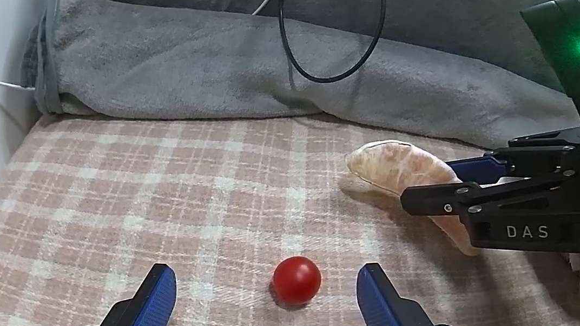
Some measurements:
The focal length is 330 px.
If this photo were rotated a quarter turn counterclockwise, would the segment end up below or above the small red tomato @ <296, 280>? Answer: above
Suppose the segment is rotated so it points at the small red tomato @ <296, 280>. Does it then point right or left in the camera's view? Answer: left
